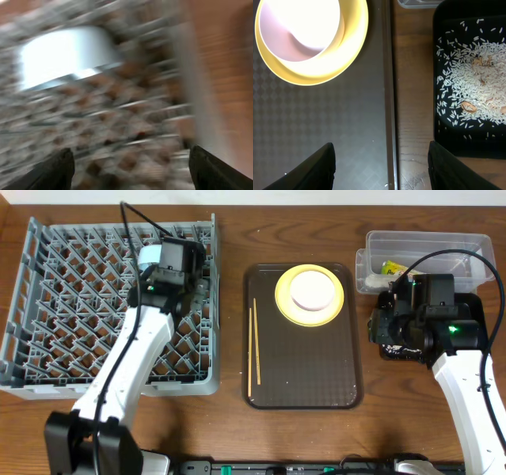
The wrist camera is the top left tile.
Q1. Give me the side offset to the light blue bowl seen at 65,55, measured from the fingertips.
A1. Something like 7.7cm left.

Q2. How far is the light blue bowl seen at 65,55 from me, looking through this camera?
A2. Estimated at 20.7cm.

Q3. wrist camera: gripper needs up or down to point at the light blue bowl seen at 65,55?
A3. Go up.

